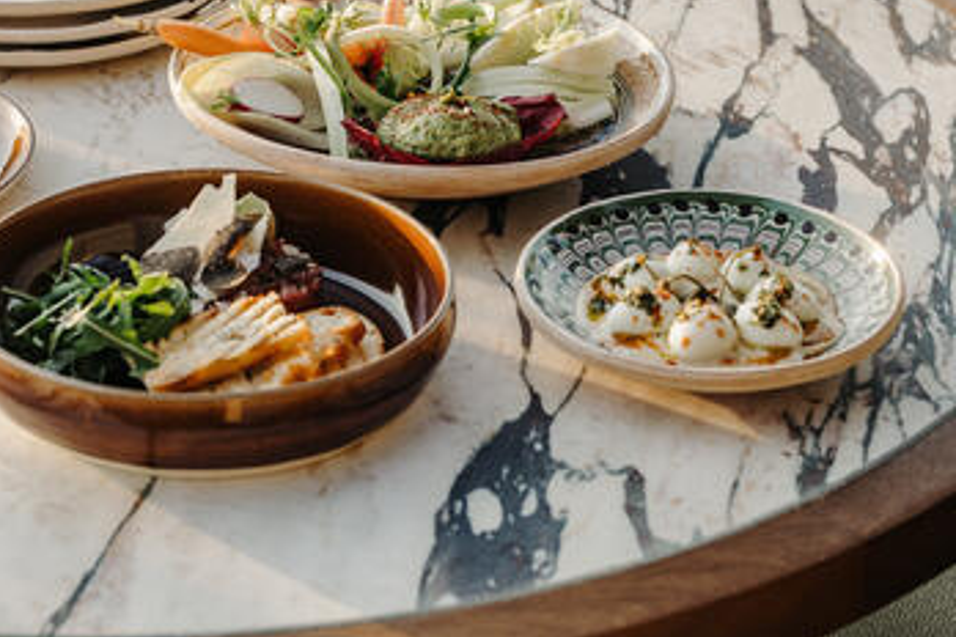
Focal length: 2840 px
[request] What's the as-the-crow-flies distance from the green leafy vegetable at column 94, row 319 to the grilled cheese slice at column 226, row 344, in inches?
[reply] 2.3 in
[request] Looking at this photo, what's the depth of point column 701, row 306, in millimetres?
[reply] 1275 mm
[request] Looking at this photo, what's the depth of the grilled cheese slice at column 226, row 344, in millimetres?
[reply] 1233 mm
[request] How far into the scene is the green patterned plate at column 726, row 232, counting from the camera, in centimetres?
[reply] 136.8 cm
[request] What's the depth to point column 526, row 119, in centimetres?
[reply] 144.4 cm
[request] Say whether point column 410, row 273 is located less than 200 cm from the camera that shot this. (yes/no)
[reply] Yes
